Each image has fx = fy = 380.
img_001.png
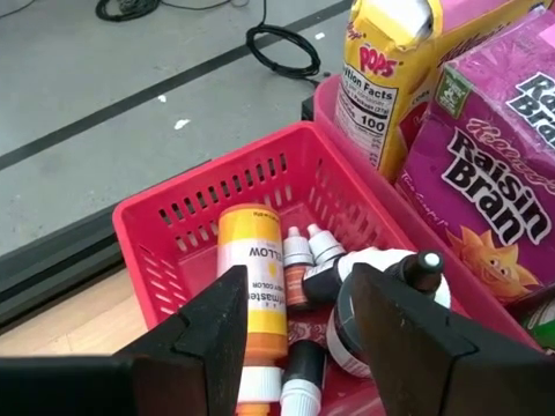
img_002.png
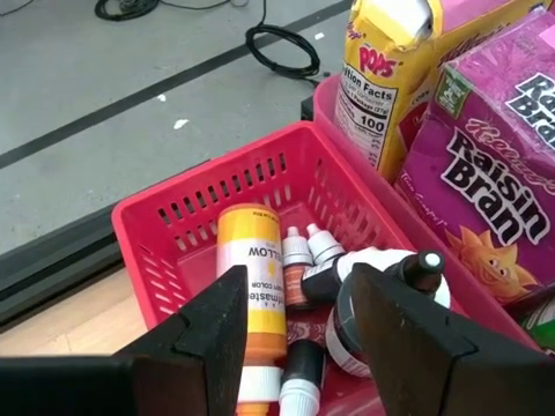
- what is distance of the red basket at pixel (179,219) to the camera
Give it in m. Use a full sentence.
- The range from the camera to the red basket at pixel (179,219) is 0.197 meters.
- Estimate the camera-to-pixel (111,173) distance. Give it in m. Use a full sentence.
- From where the picture was taken, pixel (111,173) is about 1.270 meters away.
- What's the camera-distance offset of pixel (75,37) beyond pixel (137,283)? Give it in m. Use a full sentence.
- Compared with pixel (137,283), pixel (75,37) is farther from the lens by 1.500 meters.
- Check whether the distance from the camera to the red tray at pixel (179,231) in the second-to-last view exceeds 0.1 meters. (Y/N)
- Y
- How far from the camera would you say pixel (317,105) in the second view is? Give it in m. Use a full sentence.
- The range from the camera to pixel (317,105) in the second view is 0.189 meters.
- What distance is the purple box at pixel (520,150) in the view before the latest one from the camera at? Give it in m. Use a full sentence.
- Seen from the camera, the purple box at pixel (520,150) in the view before the latest one lies at a depth of 0.110 meters.
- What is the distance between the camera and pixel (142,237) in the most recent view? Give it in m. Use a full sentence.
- The camera sees pixel (142,237) in the most recent view at a depth of 0.185 meters.
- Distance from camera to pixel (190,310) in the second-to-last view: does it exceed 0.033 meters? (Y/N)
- Y
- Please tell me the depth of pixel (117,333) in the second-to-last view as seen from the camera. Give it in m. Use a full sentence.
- The estimated depth of pixel (117,333) in the second-to-last view from the camera is 0.202 meters.
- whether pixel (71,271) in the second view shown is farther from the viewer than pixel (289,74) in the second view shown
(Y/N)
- N
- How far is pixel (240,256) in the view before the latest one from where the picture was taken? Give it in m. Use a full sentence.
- The z-distance from the camera to pixel (240,256) in the view before the latest one is 0.182 meters.
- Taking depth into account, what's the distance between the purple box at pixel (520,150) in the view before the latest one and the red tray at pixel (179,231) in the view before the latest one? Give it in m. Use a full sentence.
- Going straight from the purple box at pixel (520,150) in the view before the latest one to the red tray at pixel (179,231) in the view before the latest one covers 0.156 meters.
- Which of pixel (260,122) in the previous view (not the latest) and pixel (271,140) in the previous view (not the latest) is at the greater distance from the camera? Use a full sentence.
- Of pixel (260,122) in the previous view (not the latest) and pixel (271,140) in the previous view (not the latest), the one sitting further away is pixel (260,122) in the previous view (not the latest).
